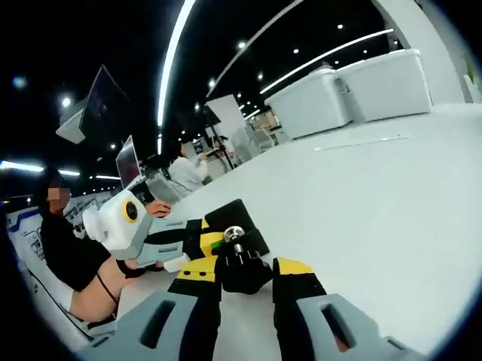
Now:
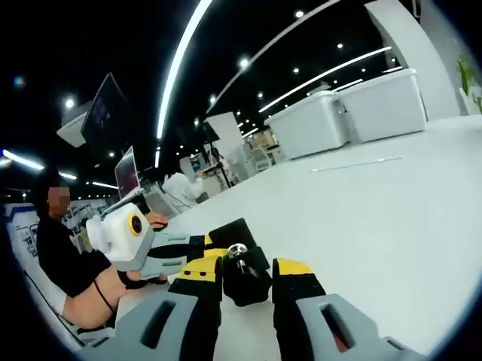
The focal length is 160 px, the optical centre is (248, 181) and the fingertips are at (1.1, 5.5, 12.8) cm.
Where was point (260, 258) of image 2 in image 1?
[258, 242]
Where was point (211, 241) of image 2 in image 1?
[207, 224]
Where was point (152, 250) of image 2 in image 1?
[149, 236]
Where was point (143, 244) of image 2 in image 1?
[139, 230]
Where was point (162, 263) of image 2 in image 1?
[158, 249]
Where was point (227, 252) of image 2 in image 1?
[223, 236]
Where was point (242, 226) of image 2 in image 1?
[239, 207]
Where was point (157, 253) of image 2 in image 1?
[154, 240]
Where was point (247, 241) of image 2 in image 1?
[244, 223]
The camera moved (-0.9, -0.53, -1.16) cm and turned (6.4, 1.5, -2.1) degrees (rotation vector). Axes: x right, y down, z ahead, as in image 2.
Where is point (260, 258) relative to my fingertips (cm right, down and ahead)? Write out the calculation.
In image 1: (258, 242)
Lens distortion: small
With the camera's turn undone = (258, 242) rotated by (-6.4, -1.5, 2.1) degrees = (252, 264)
Shift in x = 252 − 260 = -8 px, too small to triangulate
Estimated depth ≈ 13.8 cm
Right of the camera ≈ 1.1 cm
Down from the camera ≈ 7.3 cm
Offset = (right, down, depth) − fingertips = (1.1, 7.3, 13.8) − (1.1, 5.5, 12.8) = (0.0, 1.8, 1.0) cm
Is that point where the fingertips would close? maybe
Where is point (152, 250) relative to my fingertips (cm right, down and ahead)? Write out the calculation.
In image 1: (149, 236)
Lens distortion: large, but it has little effect on this depth
With the camera's turn undone = (149, 236) rotated by (-6.4, -1.5, 2.1) degrees = (136, 254)
Shift in x = 136 − 152 = -16 px
Pixels from centre = 136 − 248 = -112 px
Depth = (focal length × move right − pixels from centre × move ahead) / shift = (160 × (-0.9) − (-112) × (-1.16)) / (-16) = (-144 − 129.92) / (-16) = -273.92 / (-16) = 17.1 cm
Right of the camera ≈ -12.9 cm
Down from the camera ≈ 9.2 cm
Offset = (right, down, depth) − fingertips = (-12.9, 9.2, 17.1) − (1.1, 5.5, 12.8) = (-14.0, 3.7, 4.3) cm
Is that point where the fingertips would close? no
